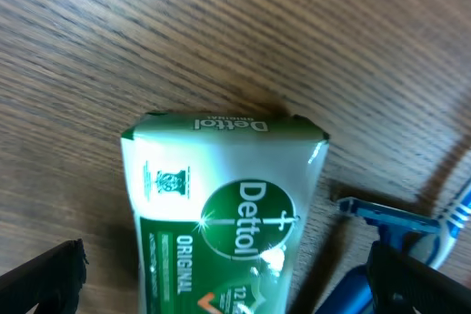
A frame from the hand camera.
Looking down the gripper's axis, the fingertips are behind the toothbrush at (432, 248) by 2.2 cm.
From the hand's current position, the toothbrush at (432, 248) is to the right.
